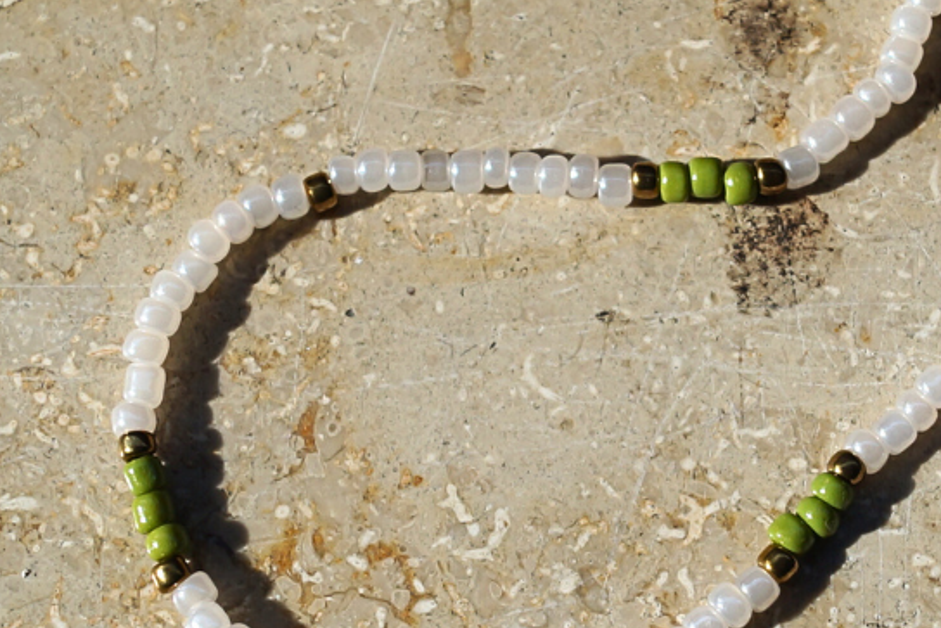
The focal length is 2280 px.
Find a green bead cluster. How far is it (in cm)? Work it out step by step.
Location: (154, 506)
Edges: (132, 440), (170, 559)
Apparent span = √((170 - 132)² + (559 - 440)²) = 125 px
Physical span ≈ 1.0 cm
Depth = focal length × physical span / apparent span = 2280 × 1.0 / 125 = 18.2 cm
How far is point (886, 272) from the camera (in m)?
0.193
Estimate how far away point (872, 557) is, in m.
0.189
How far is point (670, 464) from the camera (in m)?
0.190
